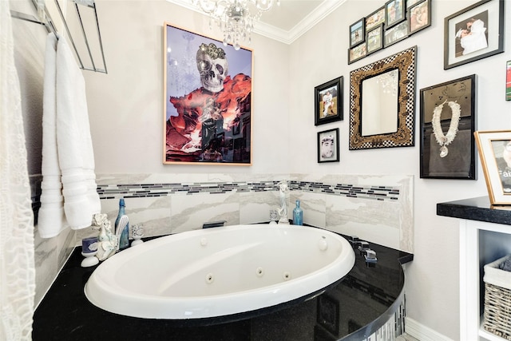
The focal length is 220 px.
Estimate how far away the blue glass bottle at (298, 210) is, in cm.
202.9
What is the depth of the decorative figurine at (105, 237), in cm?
131.9
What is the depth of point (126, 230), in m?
1.479
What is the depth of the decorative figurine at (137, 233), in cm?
156.2
